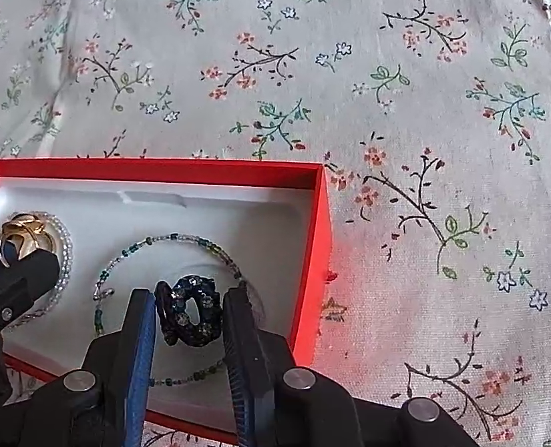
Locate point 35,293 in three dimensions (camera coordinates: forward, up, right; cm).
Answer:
(14.2, -3.0, -9.5)

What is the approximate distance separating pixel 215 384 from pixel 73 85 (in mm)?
241

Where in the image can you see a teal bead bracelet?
[167, 245]

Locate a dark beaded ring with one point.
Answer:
(190, 311)

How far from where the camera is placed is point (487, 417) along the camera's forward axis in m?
0.131

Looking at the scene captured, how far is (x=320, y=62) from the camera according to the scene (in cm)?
22.8

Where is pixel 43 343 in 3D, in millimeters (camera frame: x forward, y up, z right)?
(147, -53, -95)

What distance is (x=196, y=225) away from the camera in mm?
159

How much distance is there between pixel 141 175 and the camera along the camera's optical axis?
0.164m

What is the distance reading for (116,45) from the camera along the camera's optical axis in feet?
0.863

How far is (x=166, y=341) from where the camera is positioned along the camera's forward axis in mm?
130

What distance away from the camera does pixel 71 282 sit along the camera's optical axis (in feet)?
0.525

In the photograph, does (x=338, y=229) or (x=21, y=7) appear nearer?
(x=338, y=229)

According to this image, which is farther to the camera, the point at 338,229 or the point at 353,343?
the point at 338,229

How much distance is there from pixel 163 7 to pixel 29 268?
8.32 inches

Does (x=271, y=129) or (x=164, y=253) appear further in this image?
(x=271, y=129)

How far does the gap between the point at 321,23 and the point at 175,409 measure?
22.7 centimetres

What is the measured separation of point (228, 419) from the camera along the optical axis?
0.370ft

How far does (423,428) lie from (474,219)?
0.130 metres
